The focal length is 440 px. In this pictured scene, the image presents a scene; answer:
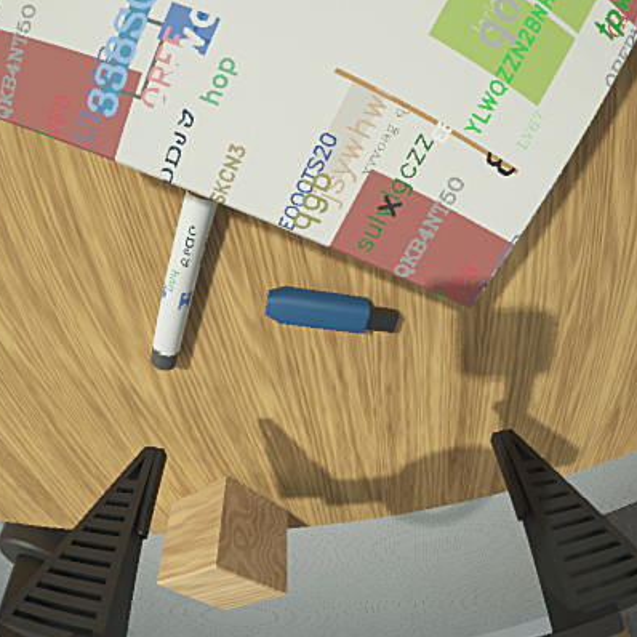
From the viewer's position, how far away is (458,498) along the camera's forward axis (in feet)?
0.865

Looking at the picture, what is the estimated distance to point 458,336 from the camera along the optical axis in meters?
0.186

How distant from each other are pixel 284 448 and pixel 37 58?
203mm

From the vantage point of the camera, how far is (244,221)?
15.3cm

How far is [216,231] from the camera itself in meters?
0.155

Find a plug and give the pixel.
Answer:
(328, 311)

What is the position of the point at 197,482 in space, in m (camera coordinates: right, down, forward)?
(-0.071, 0.097, 0.242)

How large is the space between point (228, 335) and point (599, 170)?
6.57 inches

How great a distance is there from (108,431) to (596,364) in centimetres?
26.4

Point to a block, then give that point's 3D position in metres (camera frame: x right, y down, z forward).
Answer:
(226,546), at (-0.047, 0.117, 0.203)

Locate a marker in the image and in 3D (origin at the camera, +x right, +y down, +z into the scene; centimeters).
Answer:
(181, 277), at (-4.9, -1.4, 15.2)

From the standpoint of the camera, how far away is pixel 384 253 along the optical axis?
0.092 metres

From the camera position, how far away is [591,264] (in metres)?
0.168

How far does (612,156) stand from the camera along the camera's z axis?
0.458 feet

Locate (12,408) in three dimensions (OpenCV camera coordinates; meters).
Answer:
(-0.175, 0.054, 0.208)

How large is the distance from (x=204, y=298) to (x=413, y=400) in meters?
0.109

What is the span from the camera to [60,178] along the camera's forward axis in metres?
0.139
